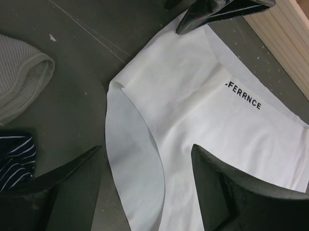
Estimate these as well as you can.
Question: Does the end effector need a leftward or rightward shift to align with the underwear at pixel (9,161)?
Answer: Left, I think.

